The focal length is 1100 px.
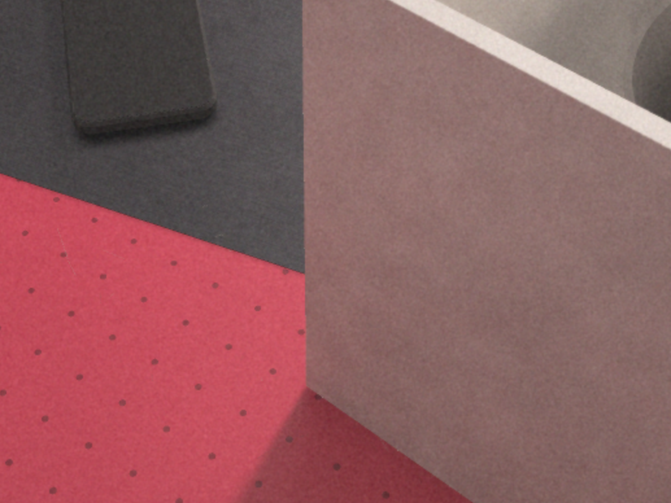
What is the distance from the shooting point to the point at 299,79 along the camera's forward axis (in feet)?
1.738

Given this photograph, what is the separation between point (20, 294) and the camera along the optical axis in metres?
0.460

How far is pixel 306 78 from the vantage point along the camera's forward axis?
0.951 ft

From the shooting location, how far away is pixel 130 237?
18.79 inches

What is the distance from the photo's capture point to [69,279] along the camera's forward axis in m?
0.465

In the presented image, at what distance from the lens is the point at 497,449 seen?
36.9 cm

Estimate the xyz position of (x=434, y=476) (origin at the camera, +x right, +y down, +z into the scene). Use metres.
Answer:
(0.037, 0.085, 0.419)

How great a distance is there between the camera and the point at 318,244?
1.146ft

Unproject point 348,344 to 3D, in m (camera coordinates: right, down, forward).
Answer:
(0.005, 0.032, 0.386)

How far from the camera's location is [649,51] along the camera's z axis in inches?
15.49

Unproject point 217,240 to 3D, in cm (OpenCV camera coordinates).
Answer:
(-5.1, -0.5, 47.7)

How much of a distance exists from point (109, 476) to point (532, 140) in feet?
0.781

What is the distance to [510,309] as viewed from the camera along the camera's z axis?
30.4 cm
